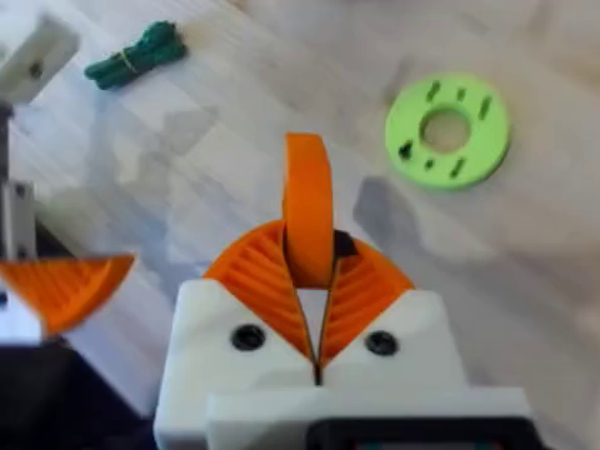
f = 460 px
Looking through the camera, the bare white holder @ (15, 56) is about 260 mm away.
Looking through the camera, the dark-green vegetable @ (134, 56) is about 422 mm away.
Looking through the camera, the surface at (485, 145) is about 323 mm away.
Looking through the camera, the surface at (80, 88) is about 464 mm away.
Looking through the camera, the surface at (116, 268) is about 249 mm away.
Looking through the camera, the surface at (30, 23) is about 256 mm away.
